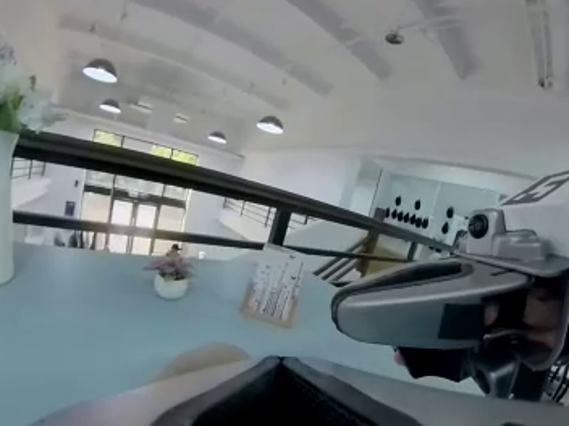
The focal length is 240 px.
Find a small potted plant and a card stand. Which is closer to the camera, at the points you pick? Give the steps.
Small potted plant: pixel (172, 279), depth ≈ 40.2 cm
Card stand: pixel (280, 288), depth ≈ 46.4 cm
Compare the depths: 40.2 < 46.4
Closer: small potted plant
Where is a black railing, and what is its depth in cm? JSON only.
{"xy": [165, 171], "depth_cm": 65.1}
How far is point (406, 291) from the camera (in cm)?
11.8
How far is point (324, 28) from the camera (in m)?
2.910
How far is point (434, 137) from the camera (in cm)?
336.9
